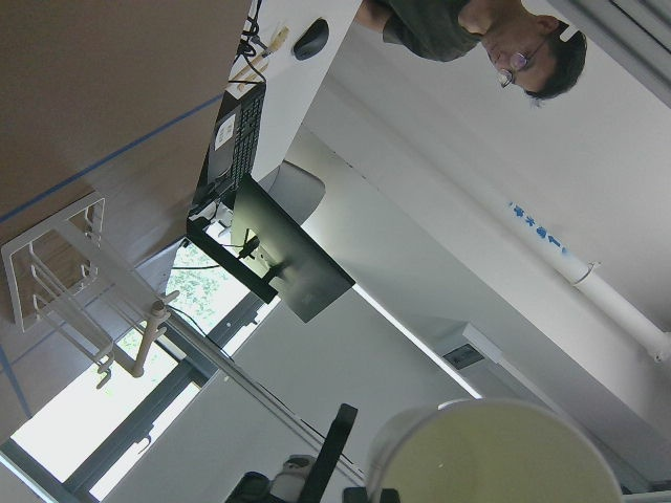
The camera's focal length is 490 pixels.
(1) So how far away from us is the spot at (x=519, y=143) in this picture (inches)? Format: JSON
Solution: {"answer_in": 101.3}
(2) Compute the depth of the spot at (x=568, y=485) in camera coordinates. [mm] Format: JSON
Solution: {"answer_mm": 205}
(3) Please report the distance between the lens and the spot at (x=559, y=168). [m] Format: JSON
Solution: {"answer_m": 2.538}
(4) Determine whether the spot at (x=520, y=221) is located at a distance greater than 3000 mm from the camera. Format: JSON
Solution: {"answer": false}
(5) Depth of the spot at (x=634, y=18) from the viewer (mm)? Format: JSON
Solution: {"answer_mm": 383}
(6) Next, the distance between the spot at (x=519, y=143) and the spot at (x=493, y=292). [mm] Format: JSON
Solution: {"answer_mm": 828}
